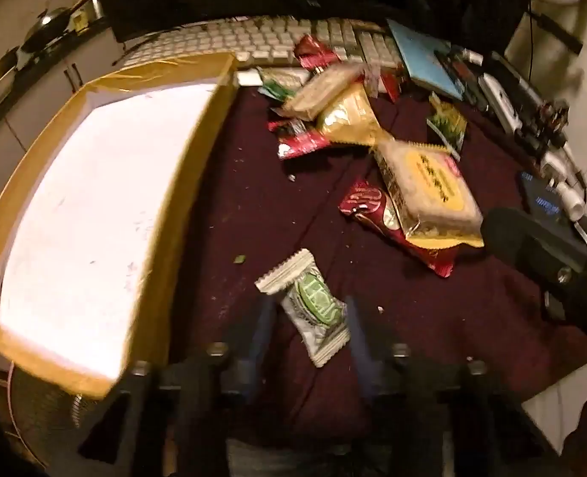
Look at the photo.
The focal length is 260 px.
Query: How far away does the surface at x=357, y=142 sit from the point where this was shot?
Result: 19.1 cm
Query: From this vantage point, how far off is the surface at x=155, y=40?
Result: 27.7 cm
Query: How far does the camera sit from the surface at x=313, y=247?
Result: 15.8 cm
Query: From where the camera is, is the surface at x=173, y=141 the more distant one compared to the surface at x=392, y=215?
Result: Yes
Query: Please tell me the depth of the surface at x=387, y=378 as seen from the camera.
Result: 6.7 cm
Query: Please give distance of the surface at x=392, y=215 from the surface at x=387, y=378.
Result: 11.3 cm
Query: What distance is the surface at x=123, y=330 from the camera at?
Result: 12.7 cm
